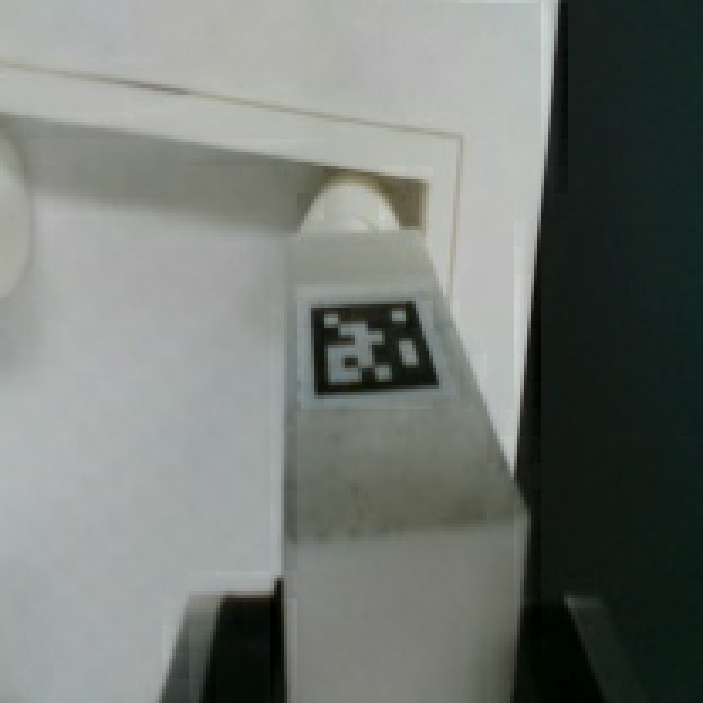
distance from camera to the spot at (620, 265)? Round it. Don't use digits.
six inches
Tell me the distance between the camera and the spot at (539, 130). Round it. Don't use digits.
five inches
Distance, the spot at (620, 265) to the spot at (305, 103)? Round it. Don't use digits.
four inches
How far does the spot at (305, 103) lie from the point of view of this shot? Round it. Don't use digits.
five inches
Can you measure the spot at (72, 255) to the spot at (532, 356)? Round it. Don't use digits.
six inches
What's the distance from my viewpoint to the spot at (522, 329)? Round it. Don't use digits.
five inches
